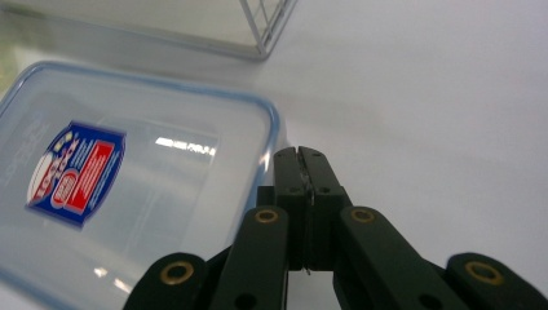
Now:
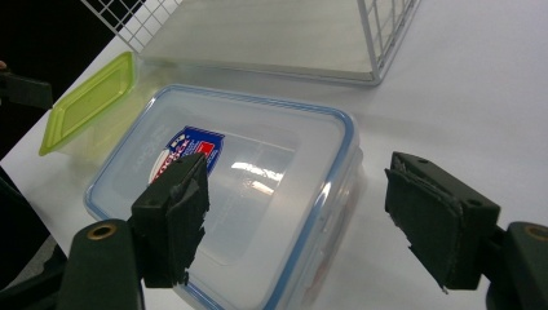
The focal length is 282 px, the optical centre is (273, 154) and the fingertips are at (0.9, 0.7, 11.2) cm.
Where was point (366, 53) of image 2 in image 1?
[248, 26]
